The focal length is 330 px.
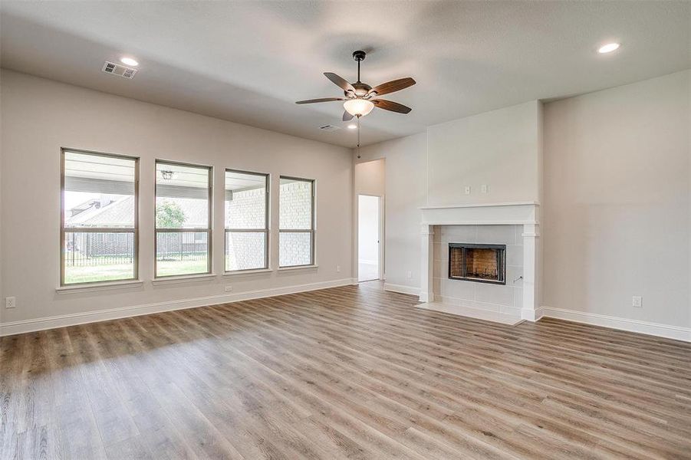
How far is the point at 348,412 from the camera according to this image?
229cm

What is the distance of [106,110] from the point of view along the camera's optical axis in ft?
14.9

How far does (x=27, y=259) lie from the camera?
4.01 metres

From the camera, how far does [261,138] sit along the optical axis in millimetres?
6148

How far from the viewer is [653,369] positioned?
9.85 ft

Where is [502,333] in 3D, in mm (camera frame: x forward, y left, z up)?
(4023, -1891, -1250)

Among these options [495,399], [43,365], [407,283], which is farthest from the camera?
[407,283]

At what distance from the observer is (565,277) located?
15.3 feet

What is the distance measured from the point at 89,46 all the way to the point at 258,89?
1.76 m

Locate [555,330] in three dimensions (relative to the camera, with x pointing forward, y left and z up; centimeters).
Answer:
(416, -261, -125)

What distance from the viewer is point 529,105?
186 inches

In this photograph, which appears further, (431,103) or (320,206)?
(320,206)

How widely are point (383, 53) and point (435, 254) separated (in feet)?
11.3

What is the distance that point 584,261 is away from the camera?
452 centimetres

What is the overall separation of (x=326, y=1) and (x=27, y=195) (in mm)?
4148

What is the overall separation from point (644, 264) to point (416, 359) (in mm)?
3203

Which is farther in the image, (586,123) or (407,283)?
(407,283)

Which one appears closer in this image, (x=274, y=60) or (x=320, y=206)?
(x=274, y=60)

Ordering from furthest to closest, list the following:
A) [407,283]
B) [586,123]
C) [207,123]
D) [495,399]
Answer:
1. [407,283]
2. [207,123]
3. [586,123]
4. [495,399]

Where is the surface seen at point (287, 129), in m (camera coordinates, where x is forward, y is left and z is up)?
(6.20, 1.08, 1.86)

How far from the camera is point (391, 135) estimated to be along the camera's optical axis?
6.59 meters

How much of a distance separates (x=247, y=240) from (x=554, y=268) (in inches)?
194

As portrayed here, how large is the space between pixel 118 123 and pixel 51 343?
2.88 meters
